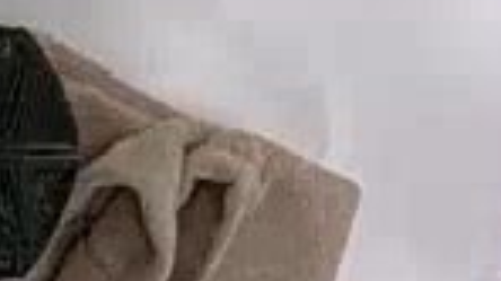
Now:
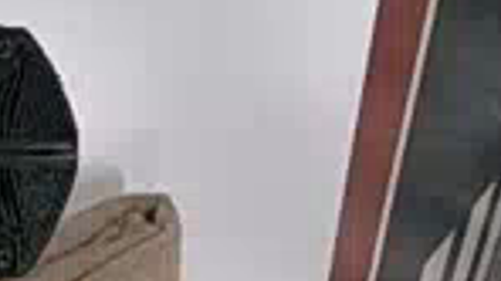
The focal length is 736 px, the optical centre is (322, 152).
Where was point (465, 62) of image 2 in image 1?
out of view
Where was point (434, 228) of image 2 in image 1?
out of view
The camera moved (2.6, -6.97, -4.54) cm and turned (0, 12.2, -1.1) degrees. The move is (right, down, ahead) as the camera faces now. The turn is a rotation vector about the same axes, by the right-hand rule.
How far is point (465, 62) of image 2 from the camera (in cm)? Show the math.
Match in image 1: out of view, so can't triangulate
Estimated depth: about 407.9 cm
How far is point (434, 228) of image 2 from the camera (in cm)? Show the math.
Match in image 1: out of view, so can't triangulate
Estimated depth: about 467.2 cm
